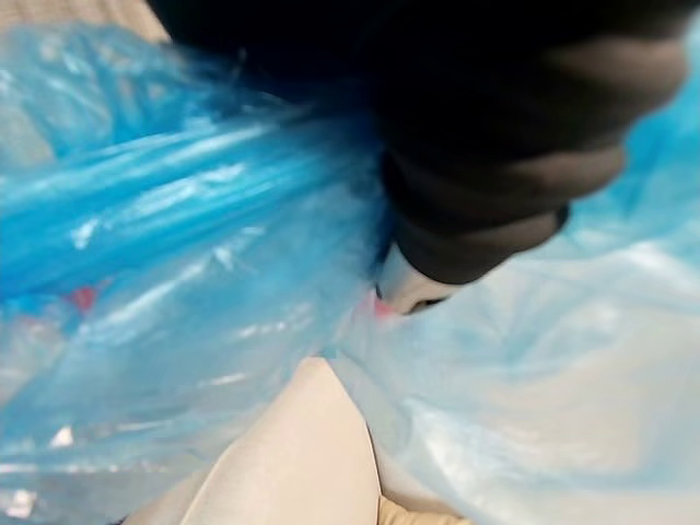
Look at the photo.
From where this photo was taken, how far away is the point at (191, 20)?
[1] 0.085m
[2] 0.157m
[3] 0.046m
[1]
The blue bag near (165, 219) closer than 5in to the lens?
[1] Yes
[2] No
[1]
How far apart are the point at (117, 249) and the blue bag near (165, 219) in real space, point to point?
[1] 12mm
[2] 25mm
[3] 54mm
[1]
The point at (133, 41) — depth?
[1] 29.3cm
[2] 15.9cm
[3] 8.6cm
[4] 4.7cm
[3]
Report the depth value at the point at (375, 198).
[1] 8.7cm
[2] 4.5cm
[1]
